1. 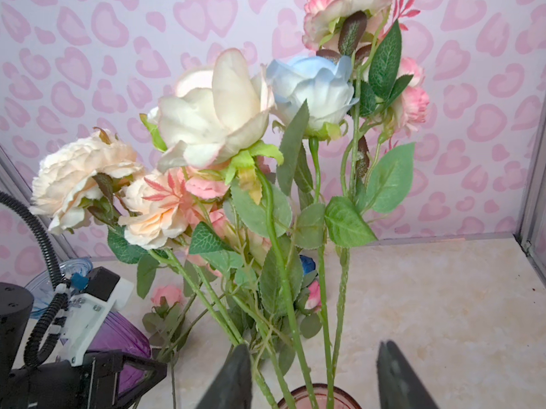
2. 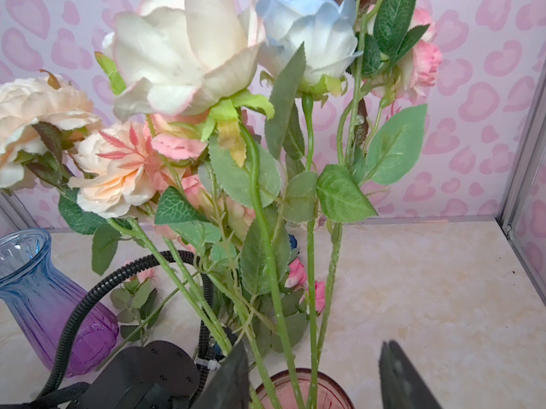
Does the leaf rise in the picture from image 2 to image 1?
no
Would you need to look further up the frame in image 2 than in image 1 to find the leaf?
yes
